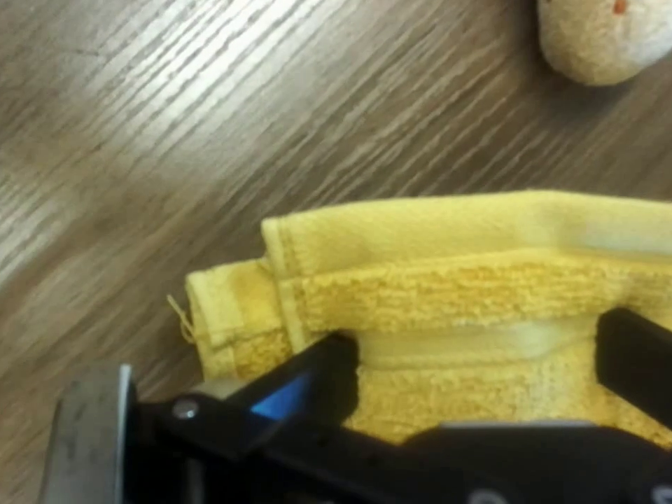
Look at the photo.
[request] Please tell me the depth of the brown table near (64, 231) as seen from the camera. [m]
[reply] 0.140 meters
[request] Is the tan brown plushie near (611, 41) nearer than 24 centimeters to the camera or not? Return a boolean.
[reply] true
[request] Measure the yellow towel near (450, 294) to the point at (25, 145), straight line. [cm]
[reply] 11.4 centimeters
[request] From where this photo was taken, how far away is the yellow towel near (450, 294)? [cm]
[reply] 12.7 centimeters
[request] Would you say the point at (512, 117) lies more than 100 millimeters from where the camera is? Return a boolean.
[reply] true
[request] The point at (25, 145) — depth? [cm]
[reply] 13.7 centimeters
